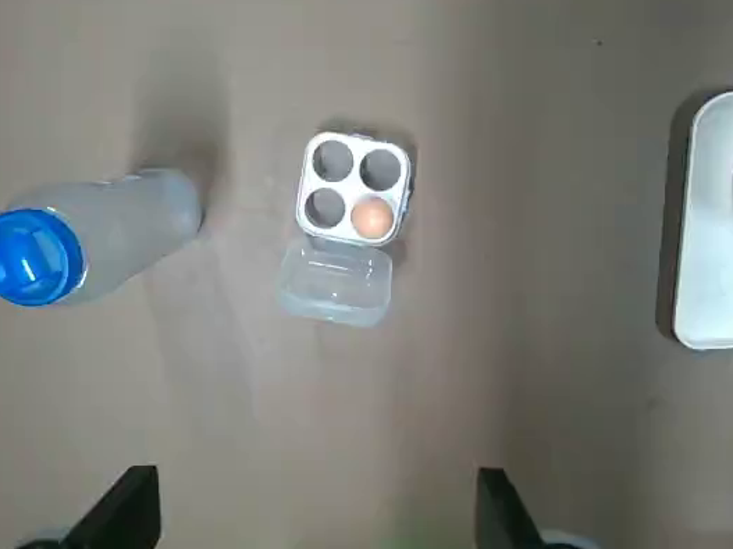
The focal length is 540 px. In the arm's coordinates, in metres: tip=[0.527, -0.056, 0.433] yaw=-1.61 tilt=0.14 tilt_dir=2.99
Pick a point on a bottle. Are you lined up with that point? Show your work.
Bottle: at (67, 241)
Spot straight below the gripper: (354, 245)
Error right in the picture ≈ -0.182 m
Error up in the picture ≈ 0.037 m
Picture right, in the arm's axes = (cos(yaw), sin(yaw)) = (cos(-1.61), sin(-1.61)) = (-0.039, -0.999)
Picture up, in the arm's axes = (-sin(yaw), cos(yaw)) = (0.999, -0.039)
Move = error right · picture right + error up · picture up = -0.182 · (-0.039, -0.999) + 0.037 · (0.999, -0.039) = (0.044, 0.180) m
Target = tip + move = (0.527, -0.056) + (0.044, 0.180) = (0.571, 0.124) m
Distance to move = √(0.044² + 0.180²) = 0.185 m
Lined up (within 0.02 m)? 0.185 ≥ 0.02, so no
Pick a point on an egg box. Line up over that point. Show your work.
Egg box: at (349, 168)
Spot straight below the gripper: (354, 245)
Error right in the picture ≈ -0.005 m
Error up in the picture ≈ 0.076 m
Picture right, in the arm's axes = (cos(yaw), sin(yaw)) = (cos(-1.61), sin(-1.61)) = (-0.039, -0.999)
Picture up, in the arm's axes = (-sin(yaw), cos(yaw)) = (0.999, -0.039)
Move = error right · picture right + error up · picture up = -0.005 · (-0.039, -0.999) + 0.076 · (0.999, -0.039) = (0.076, 0.002) m
Target = tip + move = (0.527, -0.056) + (0.076, 0.002) = (0.603, -0.054) m
Distance to move = √(0.076² + 0.002²) = 0.076 m
Lined up to begin with (within 0.02 m)? 0.076 ≥ 0.02, so no
